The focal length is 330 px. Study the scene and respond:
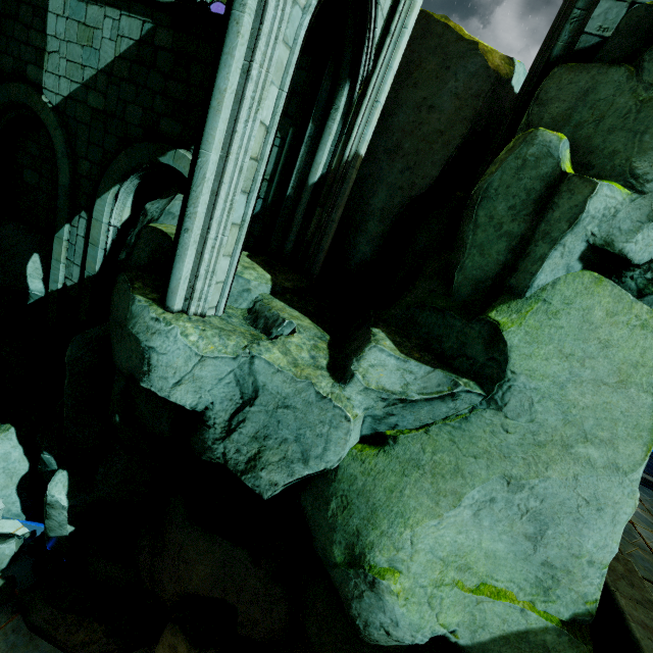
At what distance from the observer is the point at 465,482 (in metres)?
3.60

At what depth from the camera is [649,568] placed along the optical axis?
6.09 meters

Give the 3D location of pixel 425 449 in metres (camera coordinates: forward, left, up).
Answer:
(3.82, -1.16, -1.44)

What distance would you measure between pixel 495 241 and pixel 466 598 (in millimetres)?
4062

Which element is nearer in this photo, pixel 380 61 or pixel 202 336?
pixel 202 336

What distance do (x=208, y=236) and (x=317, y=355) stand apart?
6.85 feet

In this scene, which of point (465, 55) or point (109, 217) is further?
point (109, 217)

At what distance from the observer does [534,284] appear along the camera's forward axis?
3785mm

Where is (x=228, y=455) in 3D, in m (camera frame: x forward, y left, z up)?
(4.53, 1.37, -1.79)

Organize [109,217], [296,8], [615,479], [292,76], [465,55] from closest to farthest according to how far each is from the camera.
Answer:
1. [615,479]
2. [296,8]
3. [292,76]
4. [465,55]
5. [109,217]

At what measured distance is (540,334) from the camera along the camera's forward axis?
3627mm

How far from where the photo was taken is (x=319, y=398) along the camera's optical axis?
158 inches

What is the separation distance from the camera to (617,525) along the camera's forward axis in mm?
3354

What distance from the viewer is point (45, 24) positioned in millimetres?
7840

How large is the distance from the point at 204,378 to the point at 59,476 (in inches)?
287

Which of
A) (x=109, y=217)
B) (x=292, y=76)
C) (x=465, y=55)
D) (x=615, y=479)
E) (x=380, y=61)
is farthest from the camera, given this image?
(x=109, y=217)

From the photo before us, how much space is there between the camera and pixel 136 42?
7137mm

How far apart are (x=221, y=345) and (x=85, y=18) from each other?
899 cm

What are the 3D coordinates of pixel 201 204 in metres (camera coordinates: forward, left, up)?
(3.86, 1.48, 1.44)

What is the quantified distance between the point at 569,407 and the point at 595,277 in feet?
5.02

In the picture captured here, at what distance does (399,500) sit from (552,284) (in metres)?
3.04

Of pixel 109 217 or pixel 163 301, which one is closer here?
pixel 163 301

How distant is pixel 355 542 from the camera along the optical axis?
3715 mm
